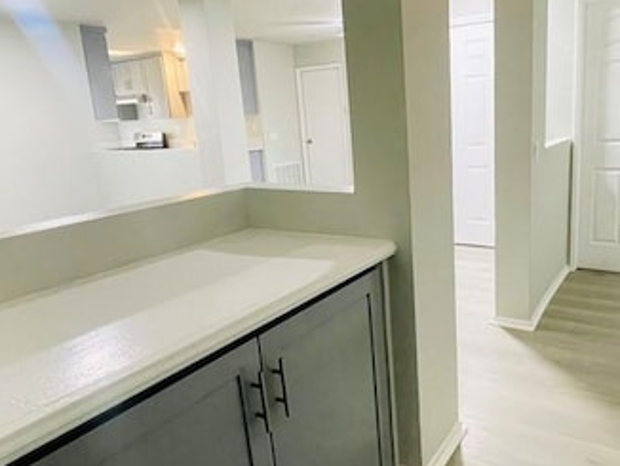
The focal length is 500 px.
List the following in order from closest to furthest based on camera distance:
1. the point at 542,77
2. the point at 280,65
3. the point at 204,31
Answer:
1. the point at 542,77
2. the point at 204,31
3. the point at 280,65

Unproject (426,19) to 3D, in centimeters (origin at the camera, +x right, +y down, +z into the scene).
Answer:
(37, -66, 150)

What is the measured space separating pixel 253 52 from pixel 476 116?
3415 millimetres

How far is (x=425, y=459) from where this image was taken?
5.66 ft

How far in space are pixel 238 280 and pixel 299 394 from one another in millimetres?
329

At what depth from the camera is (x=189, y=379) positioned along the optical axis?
3.34ft

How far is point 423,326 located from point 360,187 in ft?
1.66

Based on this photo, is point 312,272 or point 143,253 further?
point 143,253

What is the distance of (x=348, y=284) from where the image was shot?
1405 millimetres

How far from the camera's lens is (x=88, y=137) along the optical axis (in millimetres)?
5666

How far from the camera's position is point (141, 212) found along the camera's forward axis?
1.68 m

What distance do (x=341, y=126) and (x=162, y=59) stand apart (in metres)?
2.34

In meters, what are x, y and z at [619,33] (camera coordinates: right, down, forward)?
(2.12, -1.37, 3.04)

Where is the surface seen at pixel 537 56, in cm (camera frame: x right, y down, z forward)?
(120, -93, 242)

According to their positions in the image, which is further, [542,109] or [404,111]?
[542,109]

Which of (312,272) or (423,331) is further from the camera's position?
(423,331)

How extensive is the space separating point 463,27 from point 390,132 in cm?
306

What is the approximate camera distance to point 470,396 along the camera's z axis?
7.16 ft

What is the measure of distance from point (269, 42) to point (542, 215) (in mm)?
4882

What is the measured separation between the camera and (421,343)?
1.63 meters

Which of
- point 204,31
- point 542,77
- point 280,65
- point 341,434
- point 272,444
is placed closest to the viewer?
point 272,444

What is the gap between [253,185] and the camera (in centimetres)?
193

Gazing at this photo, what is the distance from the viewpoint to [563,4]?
10.4 feet
